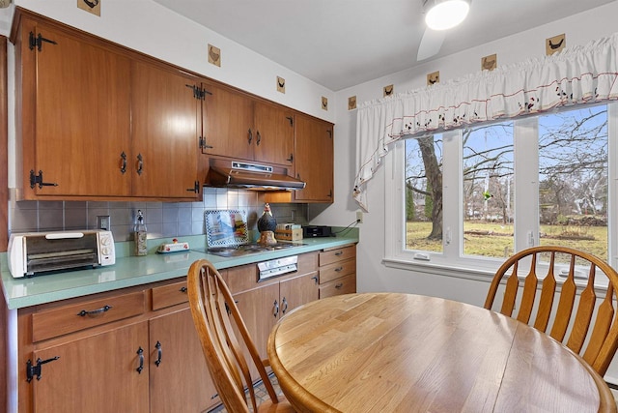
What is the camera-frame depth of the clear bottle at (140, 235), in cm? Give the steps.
Opposite edges: (140, 209), (140, 256)
True size across the view ≈ 31.4 cm
Size in pixels = 256 - 209 = 47 px
Focal length ≈ 290 px
Distance from the camera = focal length × true size / size in pixels = 290 × 31.4 / 47 = 193.7 cm
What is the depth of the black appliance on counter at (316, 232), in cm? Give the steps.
Opposite edges: (303, 232), (332, 230)
True size across the view ≈ 31.9 cm
Size in pixels = √((332 - 303)² + (232 - 230)²) = 29 px
Distance from the camera = focal length × true size / size in pixels = 290 × 31.9 / 29 = 319.0 cm
